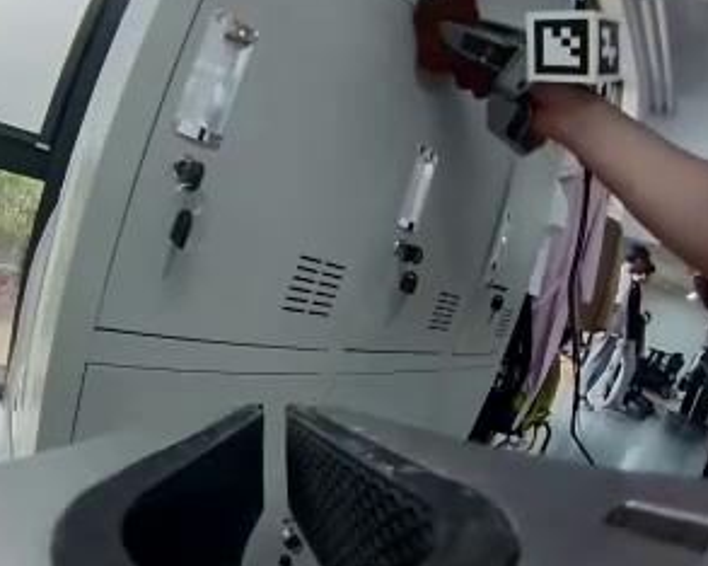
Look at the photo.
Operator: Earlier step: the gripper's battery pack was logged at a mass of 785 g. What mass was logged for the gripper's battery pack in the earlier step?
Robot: The battery pack was logged at 785 g.
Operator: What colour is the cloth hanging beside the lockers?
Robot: The hanging cloth is a pinkish-purple colour.
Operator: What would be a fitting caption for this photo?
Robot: Gripper facing a bank of lockers
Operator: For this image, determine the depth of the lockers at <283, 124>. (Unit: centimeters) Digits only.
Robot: 29.5
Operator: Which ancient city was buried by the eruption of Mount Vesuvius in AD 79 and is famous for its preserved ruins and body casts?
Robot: The city was Pompeii.
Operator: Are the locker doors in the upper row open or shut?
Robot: The locker doors in the upper row are shut.
